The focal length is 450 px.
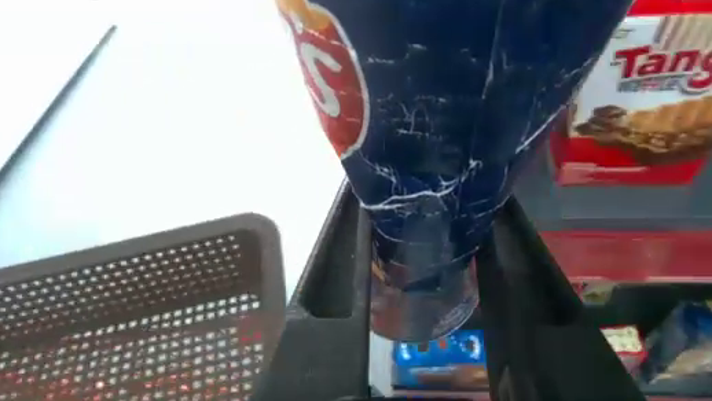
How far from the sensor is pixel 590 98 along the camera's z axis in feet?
0.846

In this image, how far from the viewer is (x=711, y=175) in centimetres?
30.4

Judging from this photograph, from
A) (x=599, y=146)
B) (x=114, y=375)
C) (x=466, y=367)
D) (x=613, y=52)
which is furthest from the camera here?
(x=466, y=367)

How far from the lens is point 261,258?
416 millimetres

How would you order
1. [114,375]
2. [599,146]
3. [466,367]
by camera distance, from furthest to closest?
[466,367], [114,375], [599,146]

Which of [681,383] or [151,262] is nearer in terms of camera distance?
[151,262]

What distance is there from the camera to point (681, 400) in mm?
568

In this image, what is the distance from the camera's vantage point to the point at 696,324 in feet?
1.610

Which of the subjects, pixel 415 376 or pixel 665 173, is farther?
pixel 415 376

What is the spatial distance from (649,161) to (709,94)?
5.7cm

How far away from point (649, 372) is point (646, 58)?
534mm

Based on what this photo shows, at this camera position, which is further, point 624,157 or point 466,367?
point 466,367

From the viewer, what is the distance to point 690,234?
0.928ft

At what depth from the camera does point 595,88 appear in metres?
0.252

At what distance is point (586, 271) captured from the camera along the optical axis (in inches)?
11.97

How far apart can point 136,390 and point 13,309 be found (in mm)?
138

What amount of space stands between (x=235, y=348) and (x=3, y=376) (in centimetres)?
21.1

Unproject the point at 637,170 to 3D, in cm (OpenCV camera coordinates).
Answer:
(19.4, -2.0, 29.7)

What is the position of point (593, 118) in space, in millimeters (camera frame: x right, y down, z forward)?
(147, -51, 269)

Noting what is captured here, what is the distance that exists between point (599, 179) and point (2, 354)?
0.543 metres

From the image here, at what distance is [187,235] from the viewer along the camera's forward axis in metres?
0.408

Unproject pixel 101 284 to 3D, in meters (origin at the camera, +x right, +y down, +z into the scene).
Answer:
(-0.229, 0.076, 0.416)

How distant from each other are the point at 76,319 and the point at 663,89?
1.663 ft
